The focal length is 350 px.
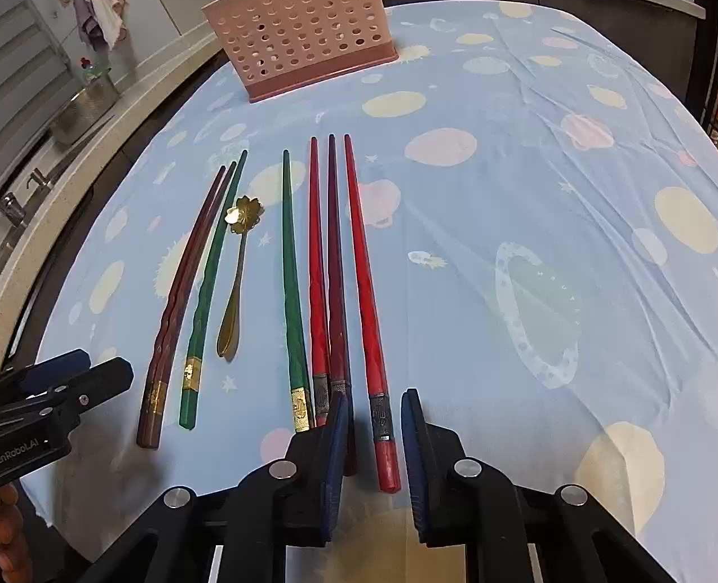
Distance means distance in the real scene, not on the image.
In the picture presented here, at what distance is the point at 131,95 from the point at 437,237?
87.5cm

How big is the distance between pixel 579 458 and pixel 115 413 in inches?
10.10

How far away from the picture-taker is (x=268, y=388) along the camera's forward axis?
15.8 centimetres

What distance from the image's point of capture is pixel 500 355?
0.13m

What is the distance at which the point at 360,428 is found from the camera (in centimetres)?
13.5

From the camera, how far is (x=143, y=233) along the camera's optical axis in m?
0.28

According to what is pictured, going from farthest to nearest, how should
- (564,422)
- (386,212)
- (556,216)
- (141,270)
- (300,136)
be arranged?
(300,136), (141,270), (386,212), (556,216), (564,422)

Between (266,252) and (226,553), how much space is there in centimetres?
17.9

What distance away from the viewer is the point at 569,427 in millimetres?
109

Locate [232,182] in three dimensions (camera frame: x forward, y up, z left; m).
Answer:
(0.267, 0.091, 0.105)

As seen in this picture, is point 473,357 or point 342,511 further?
point 473,357

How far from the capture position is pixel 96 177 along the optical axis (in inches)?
16.70

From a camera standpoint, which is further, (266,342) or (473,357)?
(266,342)

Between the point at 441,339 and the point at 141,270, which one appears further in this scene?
the point at 141,270

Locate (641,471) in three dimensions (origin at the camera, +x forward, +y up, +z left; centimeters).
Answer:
(8.8, -6.8, -10.9)

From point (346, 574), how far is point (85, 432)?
209 millimetres

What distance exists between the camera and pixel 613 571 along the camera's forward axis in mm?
37

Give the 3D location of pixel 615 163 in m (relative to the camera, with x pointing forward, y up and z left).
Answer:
(0.171, 0.088, -0.164)

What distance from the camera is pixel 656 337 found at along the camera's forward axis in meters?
0.11

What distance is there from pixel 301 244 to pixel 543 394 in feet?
0.49

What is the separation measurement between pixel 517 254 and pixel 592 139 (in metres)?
0.13

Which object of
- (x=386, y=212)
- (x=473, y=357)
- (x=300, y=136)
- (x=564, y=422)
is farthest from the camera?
(x=300, y=136)

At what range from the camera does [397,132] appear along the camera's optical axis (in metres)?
0.24
